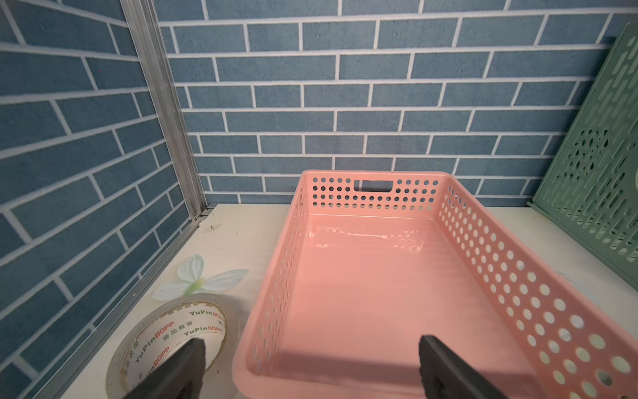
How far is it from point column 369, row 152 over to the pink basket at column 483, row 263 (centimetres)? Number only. 25.0
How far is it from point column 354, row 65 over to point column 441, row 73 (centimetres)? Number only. 14.2
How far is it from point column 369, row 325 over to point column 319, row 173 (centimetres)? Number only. 23.8
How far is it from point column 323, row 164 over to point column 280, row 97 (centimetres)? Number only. 14.1
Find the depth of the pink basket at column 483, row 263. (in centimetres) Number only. 26.8
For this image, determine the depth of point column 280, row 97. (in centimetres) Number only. 40.2
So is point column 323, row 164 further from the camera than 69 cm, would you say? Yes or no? no
